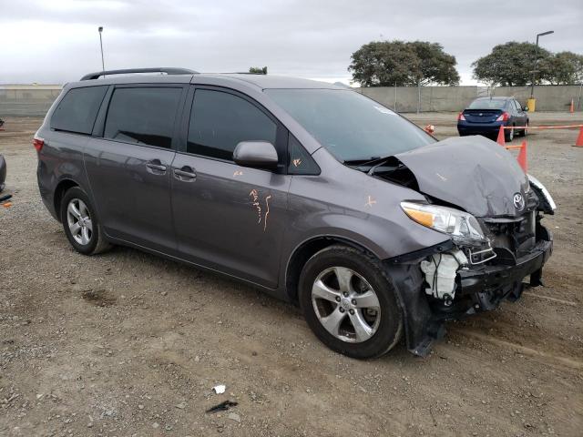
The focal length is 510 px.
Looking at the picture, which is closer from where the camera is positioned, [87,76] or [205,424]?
[205,424]

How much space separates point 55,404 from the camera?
2904 millimetres

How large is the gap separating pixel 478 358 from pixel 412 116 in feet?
111

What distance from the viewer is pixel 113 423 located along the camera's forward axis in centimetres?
275

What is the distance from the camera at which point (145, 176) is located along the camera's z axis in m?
4.29

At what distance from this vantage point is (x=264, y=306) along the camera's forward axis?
4164mm

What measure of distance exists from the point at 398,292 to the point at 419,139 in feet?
5.60

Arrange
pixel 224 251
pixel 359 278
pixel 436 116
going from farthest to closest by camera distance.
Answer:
pixel 436 116 → pixel 224 251 → pixel 359 278

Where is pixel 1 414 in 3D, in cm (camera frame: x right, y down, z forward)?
(-162, 109, 282)

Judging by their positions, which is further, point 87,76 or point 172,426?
point 87,76

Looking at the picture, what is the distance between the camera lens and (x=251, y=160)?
337 centimetres

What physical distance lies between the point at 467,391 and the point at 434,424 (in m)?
0.41

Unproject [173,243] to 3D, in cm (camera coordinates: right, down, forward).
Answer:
(-100, 21, 428)

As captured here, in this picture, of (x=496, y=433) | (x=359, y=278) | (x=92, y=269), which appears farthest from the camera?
(x=92, y=269)

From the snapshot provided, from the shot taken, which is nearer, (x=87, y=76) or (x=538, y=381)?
(x=538, y=381)

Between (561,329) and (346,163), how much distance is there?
6.65ft

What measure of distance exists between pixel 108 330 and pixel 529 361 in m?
2.96

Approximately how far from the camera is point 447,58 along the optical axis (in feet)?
208

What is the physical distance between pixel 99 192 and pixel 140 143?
2.48 feet

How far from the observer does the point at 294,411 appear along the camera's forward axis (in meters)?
2.85

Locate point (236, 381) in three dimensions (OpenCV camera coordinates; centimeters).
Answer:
(-34, 101, 313)

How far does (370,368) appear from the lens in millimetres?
3256

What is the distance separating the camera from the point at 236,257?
3.83 meters
